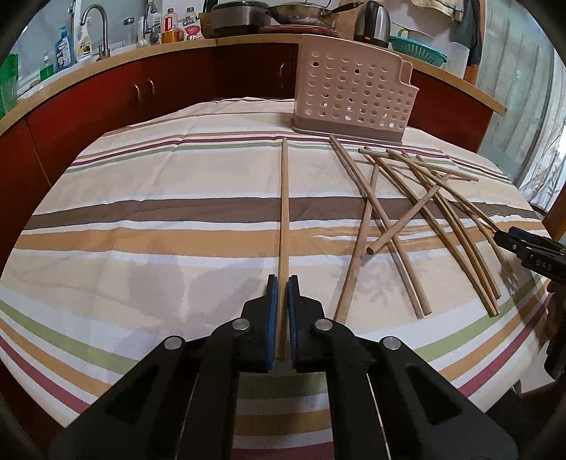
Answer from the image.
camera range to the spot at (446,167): 27.7 centimetres
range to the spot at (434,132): 55.9 centimetres
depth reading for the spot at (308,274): 13.8 centimetres
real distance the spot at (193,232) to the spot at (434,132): 78.0 centimetres
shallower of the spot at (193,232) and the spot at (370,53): the spot at (193,232)
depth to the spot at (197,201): 17.8 centimetres
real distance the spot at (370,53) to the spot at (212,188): 25.6 centimetres
